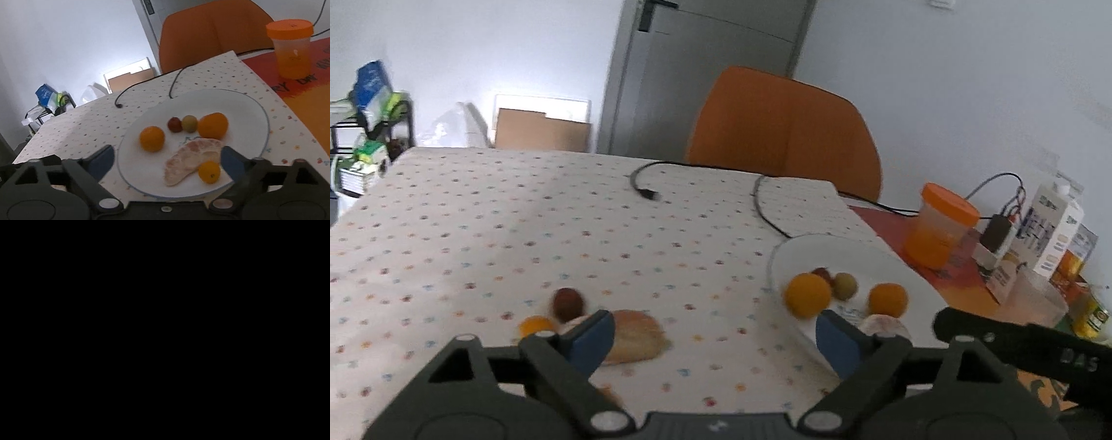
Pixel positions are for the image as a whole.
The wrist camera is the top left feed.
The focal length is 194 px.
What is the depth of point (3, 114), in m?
2.015
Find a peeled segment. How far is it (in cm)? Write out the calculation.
Location: (192, 161)
Opposite edges: (164, 173), (222, 143)
Size in the image = √((222 − 164)² + (173 − 143)²) = 65 px
Actual size ≈ 8.2 cm
Depth = focal length × actual size ÷ size in the image = 194 × 8.2 ÷ 65 = 24.5 cm
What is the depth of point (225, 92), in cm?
30.5
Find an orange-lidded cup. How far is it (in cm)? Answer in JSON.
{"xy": [291, 49], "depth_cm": 30.0}
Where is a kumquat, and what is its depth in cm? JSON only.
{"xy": [209, 171], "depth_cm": 20.3}
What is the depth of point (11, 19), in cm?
147.4
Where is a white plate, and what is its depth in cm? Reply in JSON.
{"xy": [260, 112], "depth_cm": 23.3}
